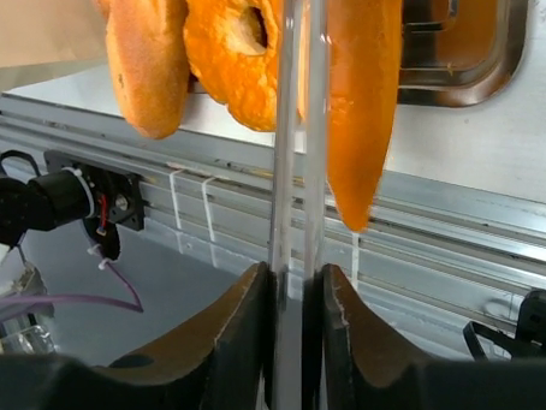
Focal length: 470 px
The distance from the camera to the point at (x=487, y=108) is 10.2 inches.
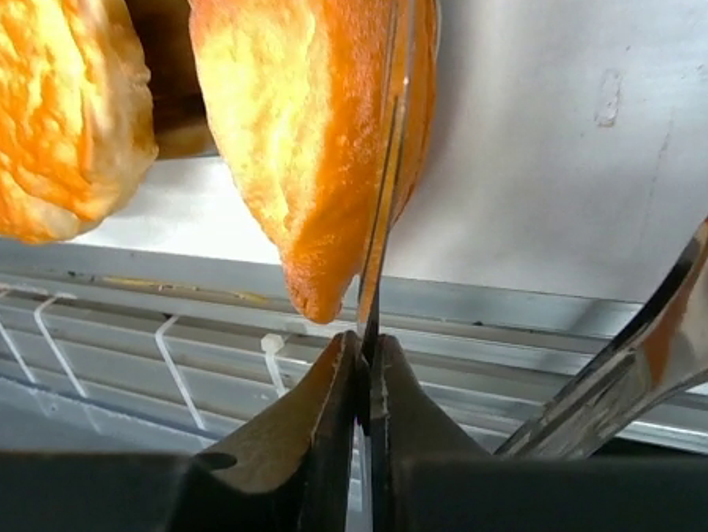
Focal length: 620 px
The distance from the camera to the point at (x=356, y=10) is 4.7 inches.
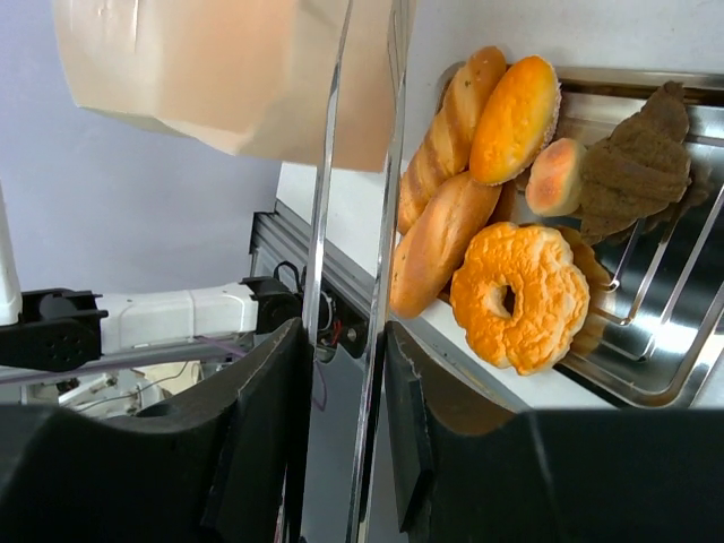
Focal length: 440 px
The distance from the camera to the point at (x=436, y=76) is 20.6 inches.
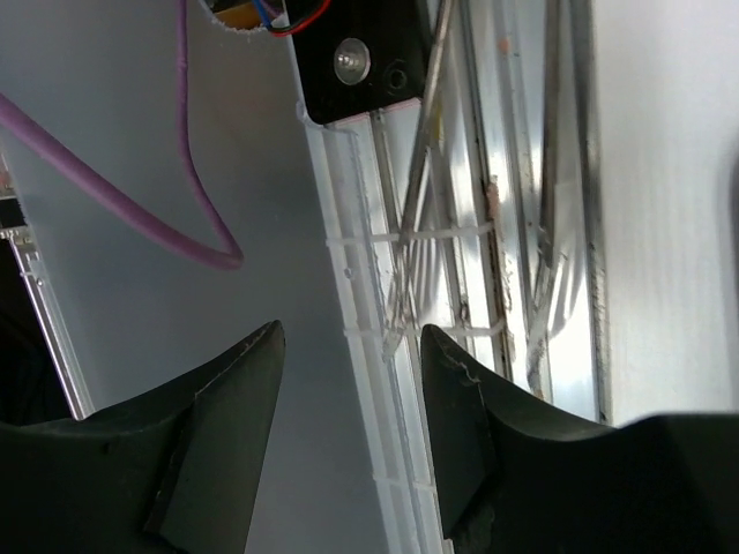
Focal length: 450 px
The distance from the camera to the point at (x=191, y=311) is 14.2 inches.
